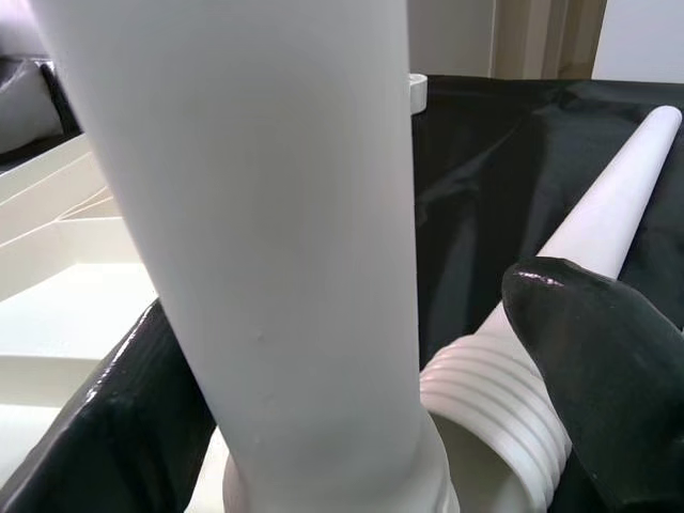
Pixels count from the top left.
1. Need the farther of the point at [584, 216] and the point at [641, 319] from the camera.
The point at [584, 216]
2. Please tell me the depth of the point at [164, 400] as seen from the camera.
5.9 cm
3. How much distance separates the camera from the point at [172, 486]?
6.1 cm
